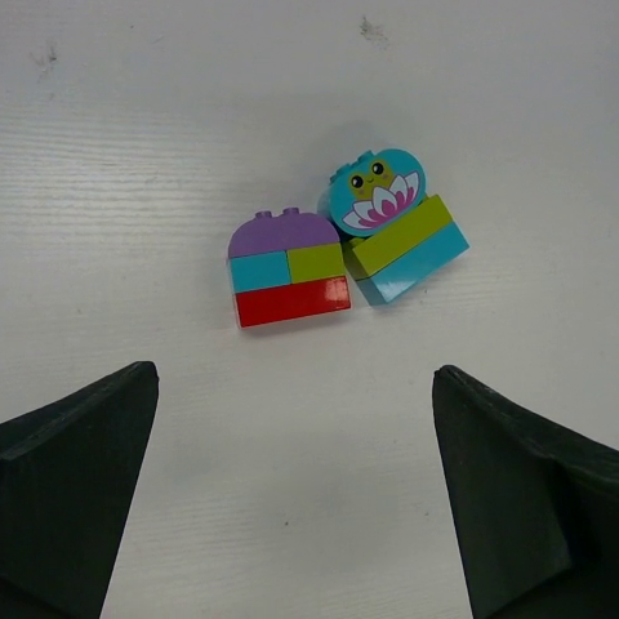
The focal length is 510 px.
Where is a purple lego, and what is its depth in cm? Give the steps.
Location: (290, 231)
Edge pixels: (231, 237), (330, 222)
Size in pixels = √((330 - 231)² + (237 - 222)²) = 100 px
True size ≈ 5.6 cm
Depth = focal length × true size / size in pixels = 510 × 5.6 / 100 = 28.6 cm
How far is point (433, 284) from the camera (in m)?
0.33
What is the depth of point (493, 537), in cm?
9.9
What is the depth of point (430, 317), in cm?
32.7
